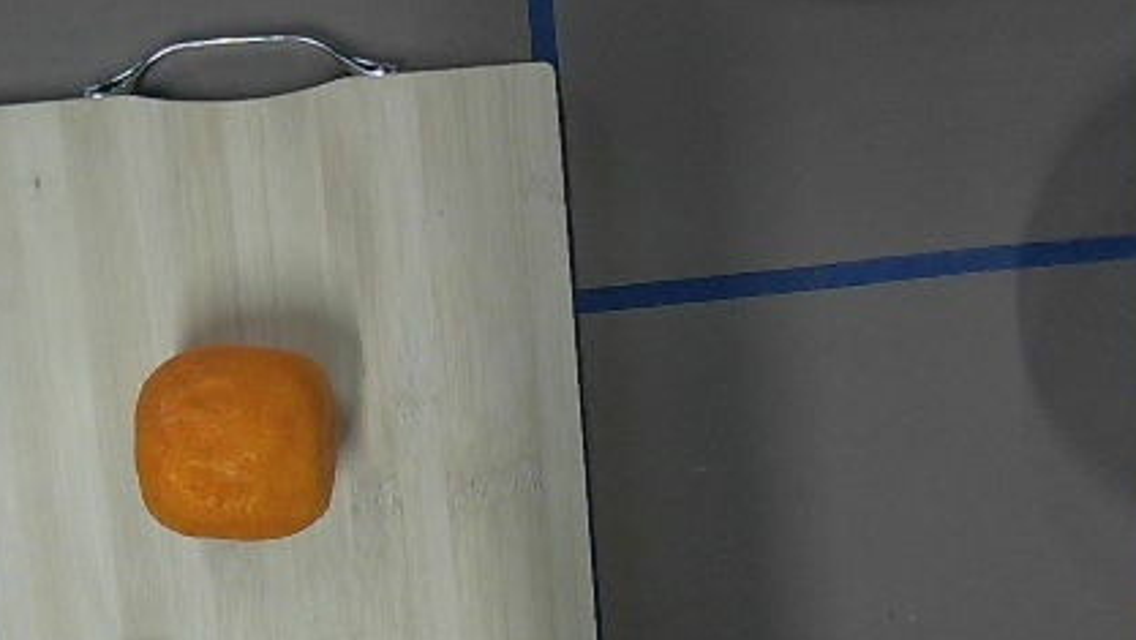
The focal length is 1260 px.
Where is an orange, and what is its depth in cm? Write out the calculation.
Pixel: (232, 420)
Endpoints: (134, 442), (336, 442)
Span in the image = 336 - 134 = 202 px
Physical span ≈ 6.8 cm
Depth = focal length · physical span / span in the image = 1260 · 6.8 / 202 = 42.4 cm
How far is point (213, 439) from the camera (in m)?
0.422
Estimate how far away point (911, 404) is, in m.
0.511
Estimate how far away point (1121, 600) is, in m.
0.528
